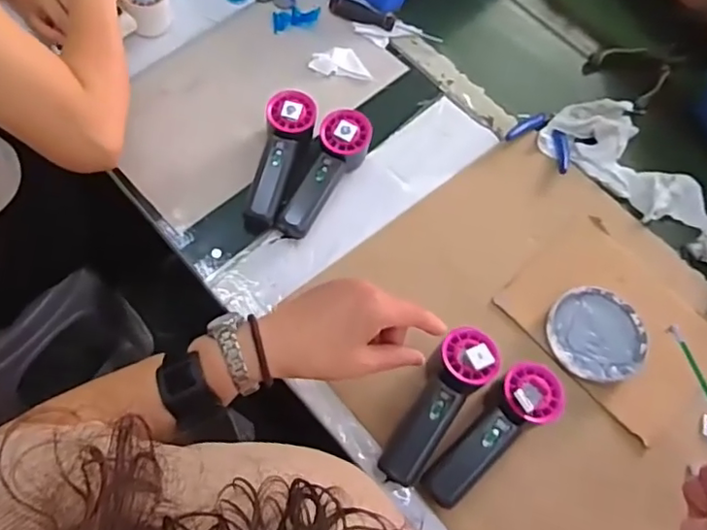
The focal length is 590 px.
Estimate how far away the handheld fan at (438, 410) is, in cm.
57.1
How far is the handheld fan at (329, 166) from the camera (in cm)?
66.9
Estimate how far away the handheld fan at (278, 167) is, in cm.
67.4
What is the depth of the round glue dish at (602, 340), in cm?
62.4
